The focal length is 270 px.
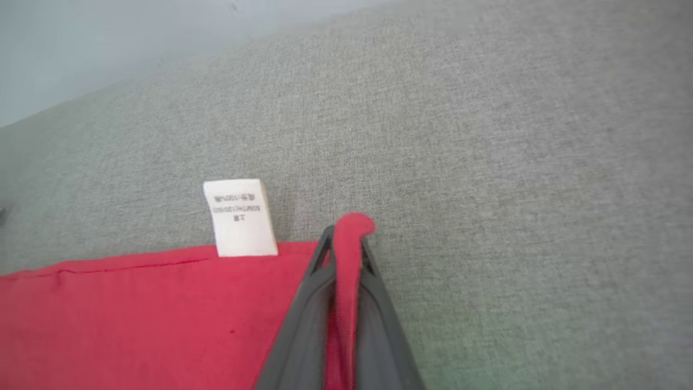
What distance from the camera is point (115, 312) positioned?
121 mm

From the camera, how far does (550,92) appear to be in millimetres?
130

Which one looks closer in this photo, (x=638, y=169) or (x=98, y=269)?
(x=638, y=169)

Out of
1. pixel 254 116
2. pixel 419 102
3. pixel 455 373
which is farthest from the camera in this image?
pixel 254 116

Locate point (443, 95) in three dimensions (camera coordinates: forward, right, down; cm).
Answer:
(14.4, 5.4, -5.4)

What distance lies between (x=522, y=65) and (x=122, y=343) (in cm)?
23.8

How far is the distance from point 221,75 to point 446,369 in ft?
0.766

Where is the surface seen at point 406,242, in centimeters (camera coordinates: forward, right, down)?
(11.7, 2.8, 2.1)

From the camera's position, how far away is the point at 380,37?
0.178m

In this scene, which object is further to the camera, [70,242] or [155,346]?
[70,242]

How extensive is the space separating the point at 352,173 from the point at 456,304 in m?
0.075

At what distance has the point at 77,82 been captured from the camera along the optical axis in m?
0.510

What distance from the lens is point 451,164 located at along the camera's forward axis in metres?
0.127

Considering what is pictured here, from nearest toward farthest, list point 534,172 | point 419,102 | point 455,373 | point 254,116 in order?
point 455,373
point 534,172
point 419,102
point 254,116

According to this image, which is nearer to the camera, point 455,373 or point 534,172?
point 455,373

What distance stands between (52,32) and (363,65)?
573 millimetres

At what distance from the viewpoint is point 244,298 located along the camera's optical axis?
0.368 ft

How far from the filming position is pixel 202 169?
0.162 m

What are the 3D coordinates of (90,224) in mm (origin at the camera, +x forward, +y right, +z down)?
(167, -163, 19)

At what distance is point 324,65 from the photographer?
0.587ft

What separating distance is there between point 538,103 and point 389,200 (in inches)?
3.52

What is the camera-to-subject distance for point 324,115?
158 mm

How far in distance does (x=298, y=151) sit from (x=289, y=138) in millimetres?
12
